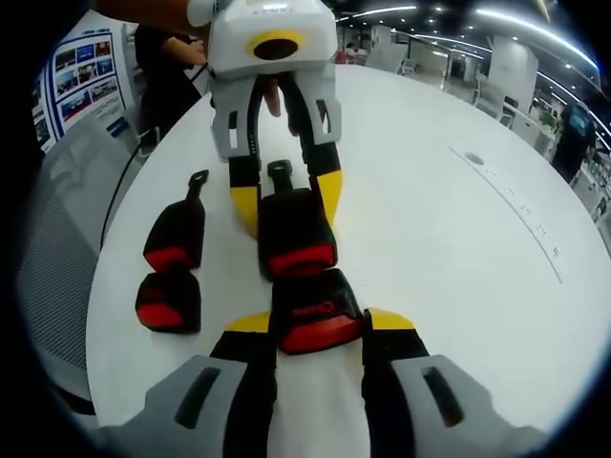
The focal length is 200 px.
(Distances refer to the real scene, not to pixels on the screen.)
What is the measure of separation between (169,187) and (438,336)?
35.6 centimetres

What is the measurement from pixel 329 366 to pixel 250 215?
0.123 metres

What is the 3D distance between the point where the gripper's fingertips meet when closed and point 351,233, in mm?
79

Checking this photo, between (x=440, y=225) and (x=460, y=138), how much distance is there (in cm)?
31.9

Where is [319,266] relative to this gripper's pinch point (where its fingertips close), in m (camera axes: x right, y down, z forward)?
(0.002, -0.035, 0.009)

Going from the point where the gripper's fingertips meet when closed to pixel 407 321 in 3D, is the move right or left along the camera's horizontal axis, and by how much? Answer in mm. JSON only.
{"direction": "right", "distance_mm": 44}

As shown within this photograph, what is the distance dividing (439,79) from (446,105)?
4492mm

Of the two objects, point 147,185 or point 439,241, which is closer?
point 439,241

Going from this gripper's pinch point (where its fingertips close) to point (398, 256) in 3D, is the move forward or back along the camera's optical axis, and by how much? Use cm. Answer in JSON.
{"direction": "forward", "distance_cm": 2.9}

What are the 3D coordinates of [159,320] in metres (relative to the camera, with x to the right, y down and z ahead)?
(-0.106, 0.066, 0.101)

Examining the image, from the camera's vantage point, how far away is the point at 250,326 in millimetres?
87

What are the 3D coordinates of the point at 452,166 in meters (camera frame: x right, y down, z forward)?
(0.221, -0.093, 0.246)

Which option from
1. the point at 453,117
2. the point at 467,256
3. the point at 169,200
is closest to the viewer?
the point at 467,256

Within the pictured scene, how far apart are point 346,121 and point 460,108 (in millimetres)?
569

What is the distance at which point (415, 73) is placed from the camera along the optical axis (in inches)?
118.64

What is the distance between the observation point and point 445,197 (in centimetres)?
19.9

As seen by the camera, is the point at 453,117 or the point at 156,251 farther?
the point at 453,117

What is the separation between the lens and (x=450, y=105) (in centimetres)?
50.3

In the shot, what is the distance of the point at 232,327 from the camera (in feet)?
0.276

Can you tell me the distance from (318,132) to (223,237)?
124 mm

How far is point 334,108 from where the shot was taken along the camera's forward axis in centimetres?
12.9

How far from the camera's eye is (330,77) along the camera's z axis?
114mm

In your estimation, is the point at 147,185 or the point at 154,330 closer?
the point at 154,330

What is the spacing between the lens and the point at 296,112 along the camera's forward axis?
0.441 feet

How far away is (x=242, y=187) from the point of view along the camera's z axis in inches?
5.61

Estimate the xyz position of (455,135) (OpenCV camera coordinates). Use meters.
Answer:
(0.326, -0.203, 0.332)

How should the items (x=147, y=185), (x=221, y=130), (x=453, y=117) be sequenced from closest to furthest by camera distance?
(x=221, y=130)
(x=147, y=185)
(x=453, y=117)
